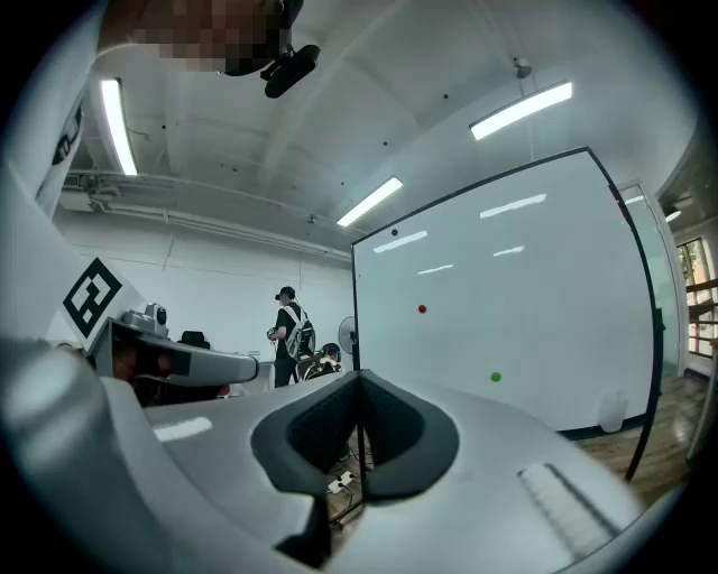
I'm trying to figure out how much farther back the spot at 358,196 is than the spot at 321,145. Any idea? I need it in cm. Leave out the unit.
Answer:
101
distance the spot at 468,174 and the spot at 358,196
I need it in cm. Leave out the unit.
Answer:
204
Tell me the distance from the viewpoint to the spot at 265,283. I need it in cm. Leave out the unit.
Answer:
278
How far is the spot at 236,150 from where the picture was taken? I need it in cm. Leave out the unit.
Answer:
178
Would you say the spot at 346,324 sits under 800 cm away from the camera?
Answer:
Yes.
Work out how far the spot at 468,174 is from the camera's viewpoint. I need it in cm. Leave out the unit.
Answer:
231
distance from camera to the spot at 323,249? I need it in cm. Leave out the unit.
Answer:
310
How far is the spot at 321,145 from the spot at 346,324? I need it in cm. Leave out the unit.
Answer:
325
